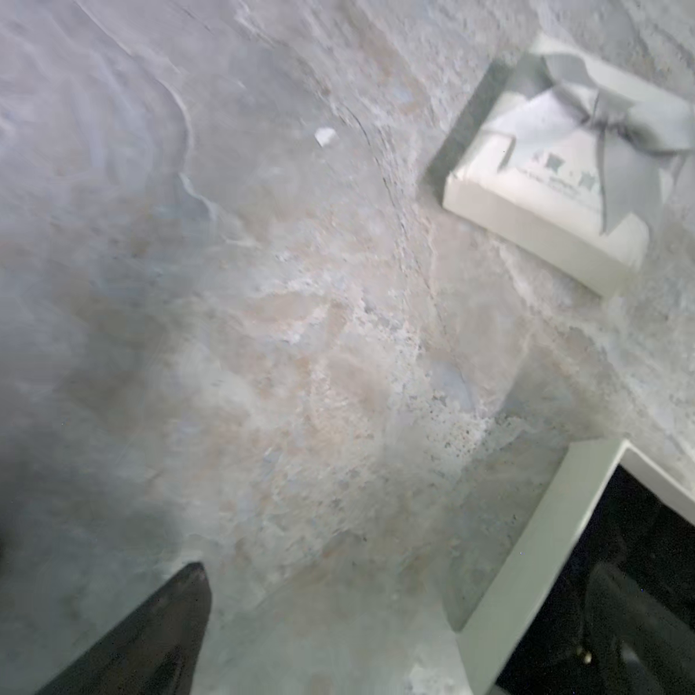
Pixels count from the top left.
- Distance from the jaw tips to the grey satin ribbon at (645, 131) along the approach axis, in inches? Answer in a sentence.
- Moving straight along its axis, the tool tip reaches the level of the grey satin ribbon at (645, 131) after 3.7 inches.
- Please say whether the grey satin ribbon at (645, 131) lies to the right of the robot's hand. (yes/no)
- yes
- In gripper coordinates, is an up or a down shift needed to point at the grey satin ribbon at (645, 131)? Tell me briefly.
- Move the gripper up.
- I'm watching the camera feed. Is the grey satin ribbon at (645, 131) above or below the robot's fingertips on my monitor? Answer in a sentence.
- In the picture, the grey satin ribbon at (645, 131) is above the robot's fingertips.
